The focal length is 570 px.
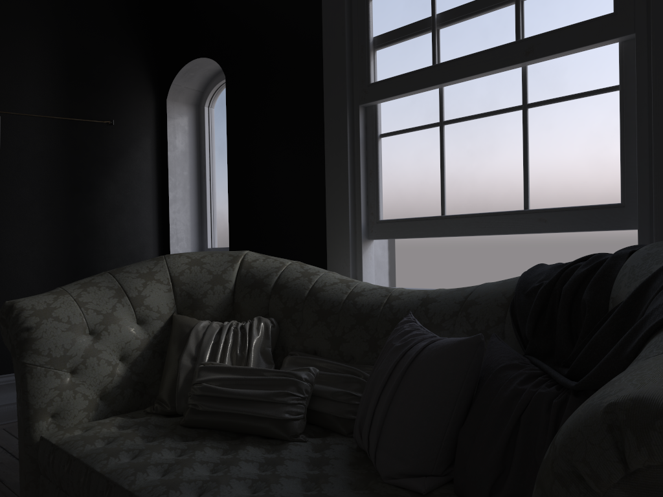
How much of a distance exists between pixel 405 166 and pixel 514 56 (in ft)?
2.48

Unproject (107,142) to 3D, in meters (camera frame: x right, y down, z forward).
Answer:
(-1.73, -0.91, 4.43)

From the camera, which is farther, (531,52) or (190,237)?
(190,237)

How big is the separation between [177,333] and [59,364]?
19.1 inches

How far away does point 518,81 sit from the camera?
252 cm

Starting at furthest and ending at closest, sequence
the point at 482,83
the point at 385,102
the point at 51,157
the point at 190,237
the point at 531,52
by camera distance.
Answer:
the point at 190,237 > the point at 51,157 > the point at 385,102 > the point at 482,83 > the point at 531,52

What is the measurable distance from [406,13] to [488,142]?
806 millimetres

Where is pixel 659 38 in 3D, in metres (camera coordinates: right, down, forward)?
(1.16, -0.78, 2.03)

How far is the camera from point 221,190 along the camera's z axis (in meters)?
4.77

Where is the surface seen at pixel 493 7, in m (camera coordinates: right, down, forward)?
(0.71, -1.12, 2.53)

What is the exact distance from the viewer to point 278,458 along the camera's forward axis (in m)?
1.86

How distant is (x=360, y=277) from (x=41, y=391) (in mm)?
1597

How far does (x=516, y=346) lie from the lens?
1.79 m

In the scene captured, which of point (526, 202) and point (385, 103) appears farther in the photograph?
point (385, 103)

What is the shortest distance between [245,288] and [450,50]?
4.88ft

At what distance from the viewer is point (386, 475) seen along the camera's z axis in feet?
5.35

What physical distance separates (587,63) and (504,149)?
0.47m

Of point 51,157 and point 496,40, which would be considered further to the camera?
point 51,157

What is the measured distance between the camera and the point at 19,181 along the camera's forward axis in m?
3.99

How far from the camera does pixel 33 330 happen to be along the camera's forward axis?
2351 millimetres

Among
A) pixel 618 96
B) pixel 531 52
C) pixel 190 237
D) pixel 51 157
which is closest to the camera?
pixel 618 96

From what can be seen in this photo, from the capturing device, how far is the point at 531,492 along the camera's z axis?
135 centimetres

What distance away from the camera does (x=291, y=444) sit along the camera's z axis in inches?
78.3
